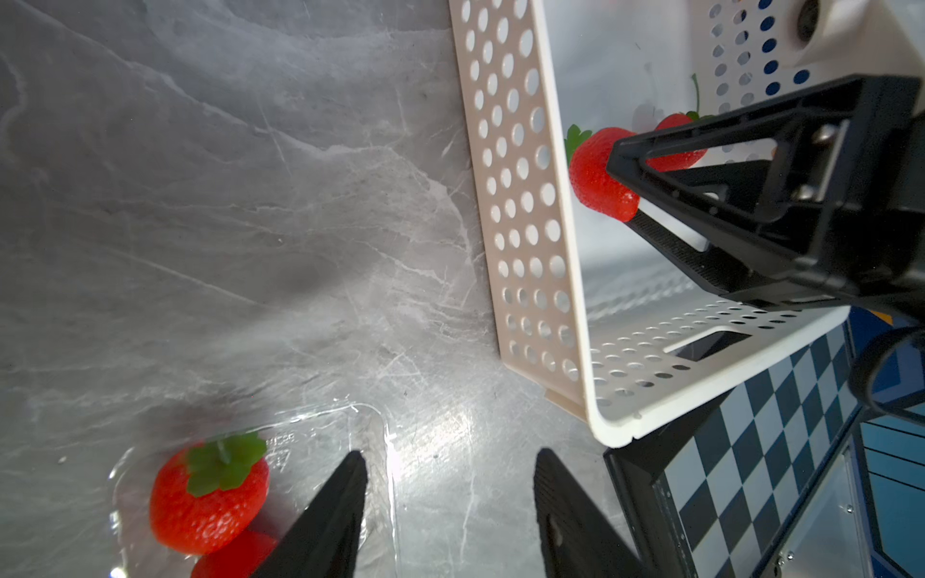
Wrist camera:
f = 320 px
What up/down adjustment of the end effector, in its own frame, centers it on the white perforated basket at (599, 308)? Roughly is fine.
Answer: down 0.04 m
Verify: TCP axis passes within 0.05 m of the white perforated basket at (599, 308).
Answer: no
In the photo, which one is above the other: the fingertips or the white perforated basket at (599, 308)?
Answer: the white perforated basket at (599, 308)
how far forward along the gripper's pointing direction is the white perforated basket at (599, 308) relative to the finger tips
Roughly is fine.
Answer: 0.15 m
